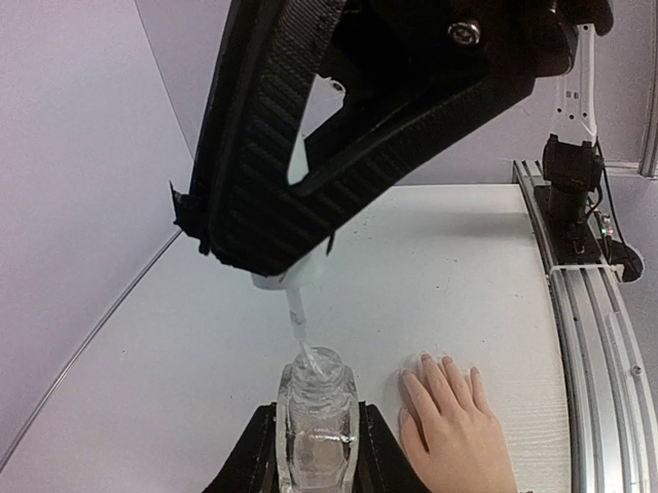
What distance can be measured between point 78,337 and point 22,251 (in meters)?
0.19

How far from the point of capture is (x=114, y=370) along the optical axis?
0.45m

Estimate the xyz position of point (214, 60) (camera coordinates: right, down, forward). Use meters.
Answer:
(-0.229, -0.389, 0.666)

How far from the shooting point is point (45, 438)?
13.93 inches

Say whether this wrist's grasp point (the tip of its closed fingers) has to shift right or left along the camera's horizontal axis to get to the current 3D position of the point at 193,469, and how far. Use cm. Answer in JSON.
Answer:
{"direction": "left", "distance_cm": 13.8}

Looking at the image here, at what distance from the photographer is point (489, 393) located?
0.31 metres

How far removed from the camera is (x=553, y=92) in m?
0.51

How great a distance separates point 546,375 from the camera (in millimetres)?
300

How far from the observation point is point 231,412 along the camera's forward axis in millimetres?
364

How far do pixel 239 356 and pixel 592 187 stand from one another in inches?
20.75

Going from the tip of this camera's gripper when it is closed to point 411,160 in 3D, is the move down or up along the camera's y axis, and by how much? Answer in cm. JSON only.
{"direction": "up", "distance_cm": 6.8}

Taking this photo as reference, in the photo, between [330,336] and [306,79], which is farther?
[330,336]

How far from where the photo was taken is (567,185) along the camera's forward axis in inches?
15.71

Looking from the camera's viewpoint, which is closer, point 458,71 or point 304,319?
point 458,71

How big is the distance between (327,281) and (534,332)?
0.958 ft

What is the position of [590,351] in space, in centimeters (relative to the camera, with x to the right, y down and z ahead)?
(29.4, 12.2, 28.9)

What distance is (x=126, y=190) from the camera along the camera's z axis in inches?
25.70

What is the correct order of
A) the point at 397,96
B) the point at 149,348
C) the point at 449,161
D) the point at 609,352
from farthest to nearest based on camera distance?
the point at 449,161
the point at 149,348
the point at 609,352
the point at 397,96

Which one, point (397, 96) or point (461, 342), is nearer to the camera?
point (397, 96)

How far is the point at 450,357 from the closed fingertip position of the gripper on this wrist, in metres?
0.29

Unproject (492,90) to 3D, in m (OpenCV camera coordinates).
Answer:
(0.039, -0.033, 0.067)

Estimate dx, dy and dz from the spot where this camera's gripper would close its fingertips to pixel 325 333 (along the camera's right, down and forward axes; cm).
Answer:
(0.6, 6.6, 33.9)

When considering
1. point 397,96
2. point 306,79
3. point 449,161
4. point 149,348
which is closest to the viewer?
point 306,79

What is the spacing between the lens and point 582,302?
34.1cm

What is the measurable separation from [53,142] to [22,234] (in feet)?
0.57

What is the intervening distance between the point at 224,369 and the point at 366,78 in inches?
16.15

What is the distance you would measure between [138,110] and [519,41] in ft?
2.59
